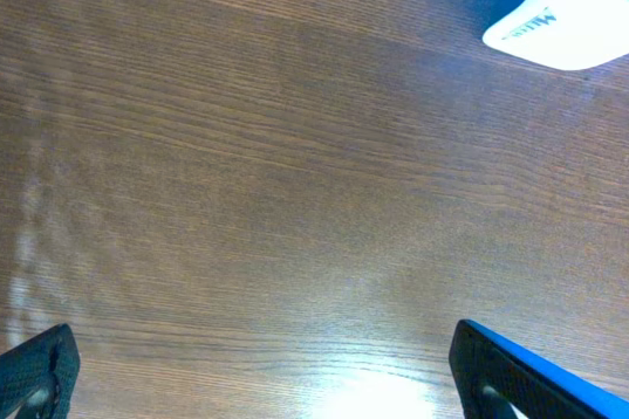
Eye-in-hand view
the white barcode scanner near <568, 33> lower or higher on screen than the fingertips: higher
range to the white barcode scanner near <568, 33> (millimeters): 247
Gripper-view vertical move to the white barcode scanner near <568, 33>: up
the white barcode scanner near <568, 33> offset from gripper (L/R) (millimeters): 198 to the right
